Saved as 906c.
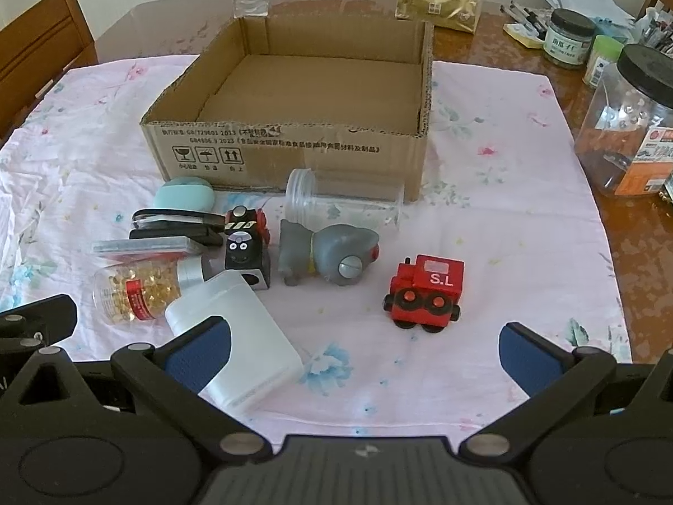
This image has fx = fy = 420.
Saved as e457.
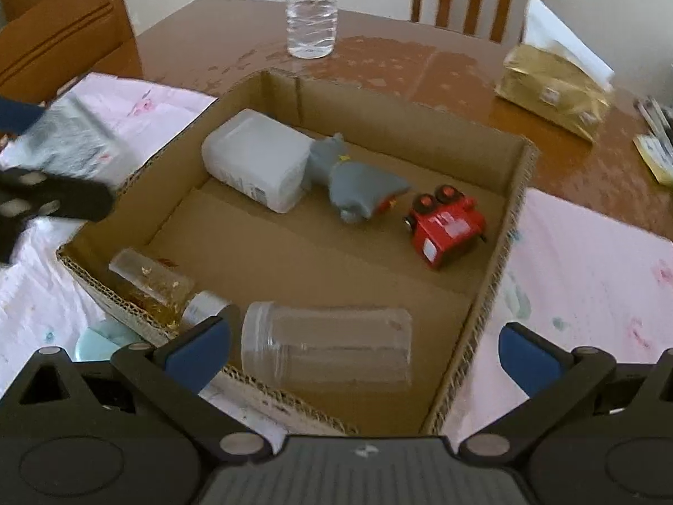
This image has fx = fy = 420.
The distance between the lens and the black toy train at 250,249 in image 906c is 28 cm.
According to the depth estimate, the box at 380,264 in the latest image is 30 cm from the camera.
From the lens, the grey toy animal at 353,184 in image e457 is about 29 cm away.
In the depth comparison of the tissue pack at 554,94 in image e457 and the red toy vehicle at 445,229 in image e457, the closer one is the red toy vehicle.
